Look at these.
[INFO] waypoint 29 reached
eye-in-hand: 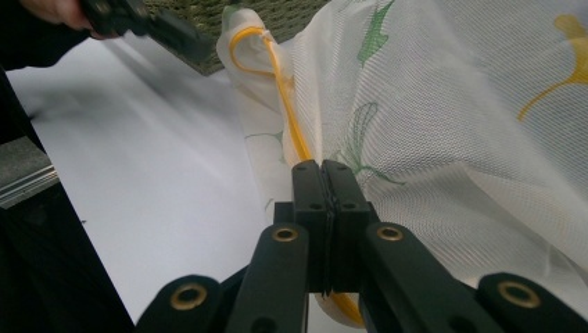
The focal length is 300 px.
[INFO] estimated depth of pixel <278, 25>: 388 millimetres
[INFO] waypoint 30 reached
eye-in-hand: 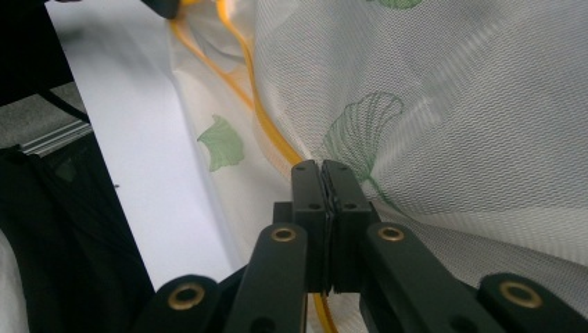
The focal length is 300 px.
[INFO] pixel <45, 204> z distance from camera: 282 millimetres
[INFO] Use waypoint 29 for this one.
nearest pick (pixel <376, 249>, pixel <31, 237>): pixel <376, 249>
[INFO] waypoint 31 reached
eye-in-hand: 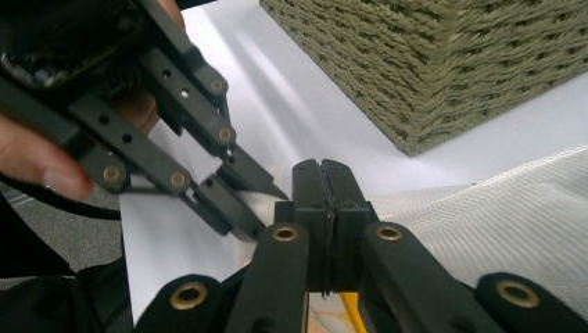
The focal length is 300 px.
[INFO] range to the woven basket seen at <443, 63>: 136 millimetres
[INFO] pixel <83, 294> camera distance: 246 millimetres
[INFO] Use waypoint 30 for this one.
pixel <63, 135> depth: 1183 millimetres
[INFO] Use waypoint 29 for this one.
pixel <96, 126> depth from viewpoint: 300 millimetres
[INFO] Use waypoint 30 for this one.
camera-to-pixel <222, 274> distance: 164 millimetres
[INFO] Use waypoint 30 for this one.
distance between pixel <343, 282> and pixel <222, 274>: 101 millimetres
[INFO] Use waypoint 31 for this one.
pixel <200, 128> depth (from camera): 127 millimetres
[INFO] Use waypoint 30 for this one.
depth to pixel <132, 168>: 210 millimetres
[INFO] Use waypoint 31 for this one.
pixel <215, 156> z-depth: 137 millimetres
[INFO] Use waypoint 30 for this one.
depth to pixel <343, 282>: 82 millimetres
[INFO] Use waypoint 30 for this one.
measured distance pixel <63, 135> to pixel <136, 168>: 1266 millimetres
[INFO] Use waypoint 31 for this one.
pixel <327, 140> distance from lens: 205 millimetres
